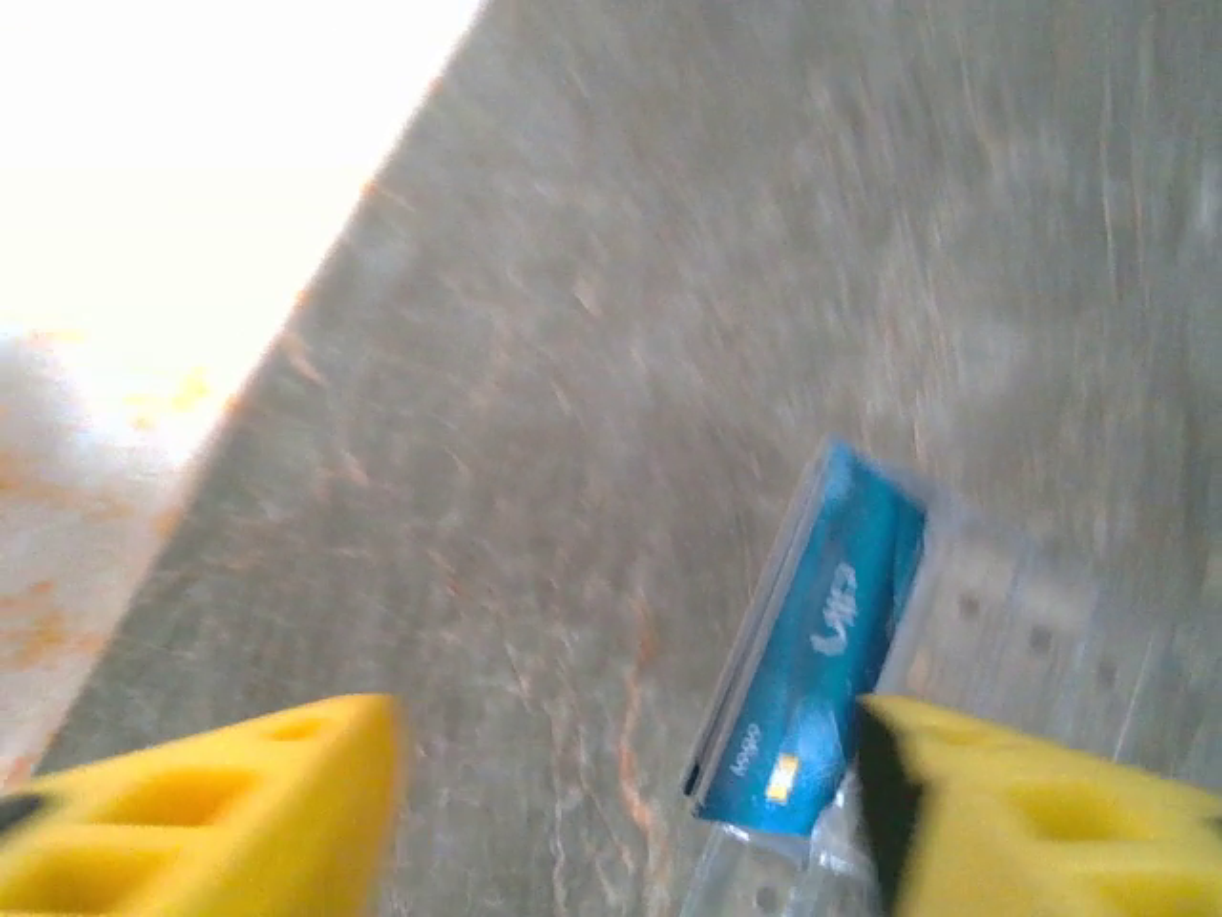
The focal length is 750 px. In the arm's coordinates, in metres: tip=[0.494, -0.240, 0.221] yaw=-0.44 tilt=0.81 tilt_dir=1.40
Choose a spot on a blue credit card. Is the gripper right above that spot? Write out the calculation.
Blue credit card: at (774, 749)
Spot straight below the gripper: (721, 726)
Error right in the picture ≈ 0.011 m
Error up in the picture ≈ -0.006 m
Picture right, in the arm's axes = (cos(yaw), sin(yaw)) = (cos(-0.44), sin(-0.44)) = (0.905, -0.426)
Picture up, in the arm's axes = (-sin(yaw), cos(yaw)) = (0.426, 0.905)
Move = error right · picture right + error up · picture up = 0.011 · (0.905, -0.426) + (-0.006) · (0.426, 0.905) = (0.007, -0.010) m
Goal = tip + move = (0.494, -0.240) + (0.007, -0.010) = (0.501, -0.250) m
Distance to move = √(0.007² + (-0.010)²) = 0.012 m
Lined up (within 0.02 m)? 0.012 < 0.02, so yes
